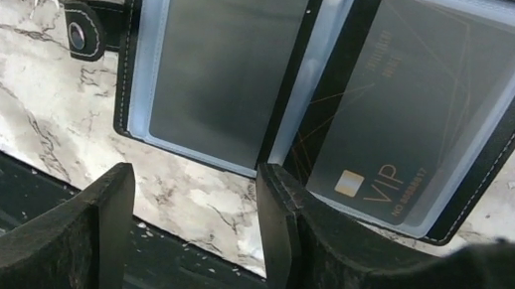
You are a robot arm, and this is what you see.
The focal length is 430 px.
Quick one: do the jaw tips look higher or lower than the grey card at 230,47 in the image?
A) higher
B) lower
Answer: B
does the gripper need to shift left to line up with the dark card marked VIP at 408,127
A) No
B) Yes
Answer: A
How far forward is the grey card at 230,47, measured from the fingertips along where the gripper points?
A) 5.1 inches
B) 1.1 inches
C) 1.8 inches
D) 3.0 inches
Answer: C
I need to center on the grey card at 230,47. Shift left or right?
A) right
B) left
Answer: A
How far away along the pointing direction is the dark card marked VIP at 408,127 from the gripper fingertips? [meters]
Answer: 0.016 meters
